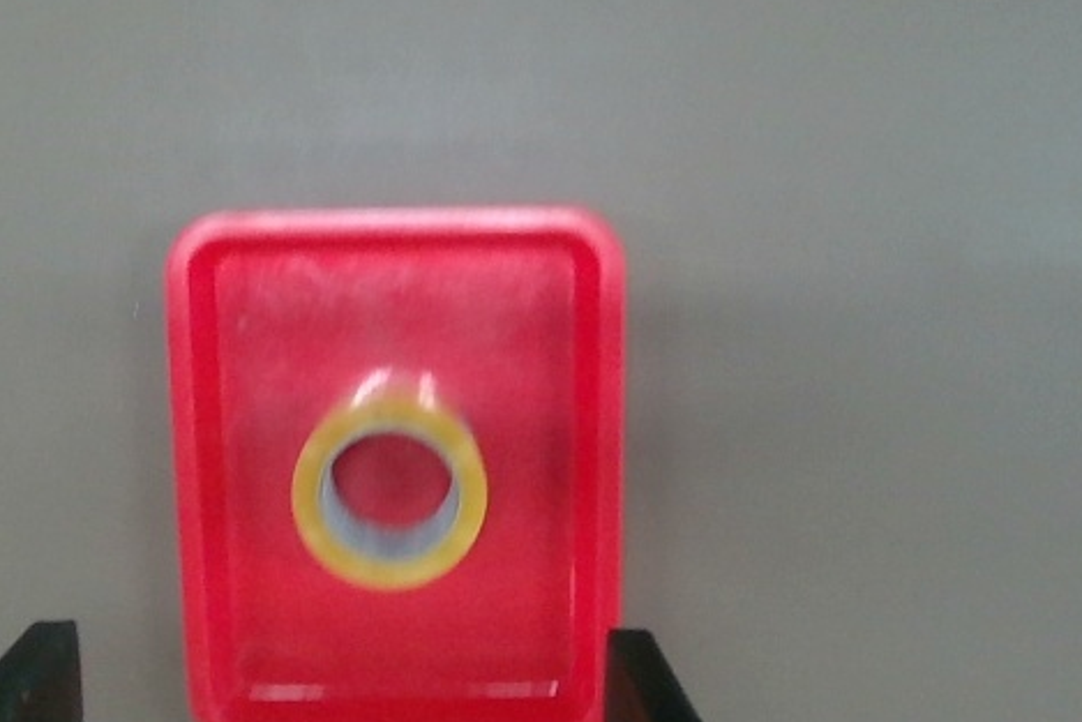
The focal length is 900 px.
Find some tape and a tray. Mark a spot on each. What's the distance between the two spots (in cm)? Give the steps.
Tape: at (391, 501), depth ≈ 56.1 cm
Tray: at (234, 460), depth ≈ 55.9 cm
Difference across the image ≈ 10.1 cm
Depth difference = 56.1 − 55.9 = 0.2 cm
Distance = √(difference across the image² + depth difference²) = √(10.1² + 0.2²) = 10.1 cm
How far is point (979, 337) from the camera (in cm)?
54.4
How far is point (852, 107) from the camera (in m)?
0.527
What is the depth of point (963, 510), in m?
0.557
